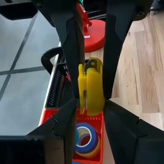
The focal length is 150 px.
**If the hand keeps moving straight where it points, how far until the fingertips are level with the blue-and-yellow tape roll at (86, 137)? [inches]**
6.7in

